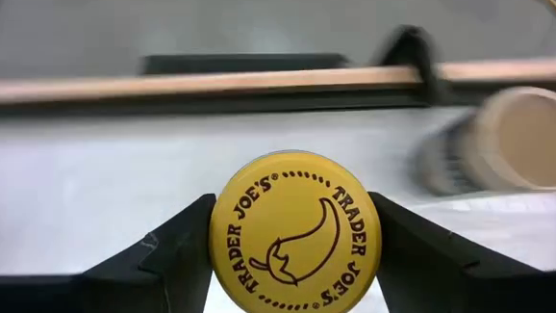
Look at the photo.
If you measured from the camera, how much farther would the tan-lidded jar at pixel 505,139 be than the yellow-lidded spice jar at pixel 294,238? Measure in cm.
9.1 cm
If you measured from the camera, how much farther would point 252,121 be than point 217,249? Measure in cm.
21.5 cm
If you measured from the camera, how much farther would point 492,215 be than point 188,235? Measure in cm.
21.0 cm
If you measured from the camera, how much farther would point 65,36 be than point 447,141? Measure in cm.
14.9 cm
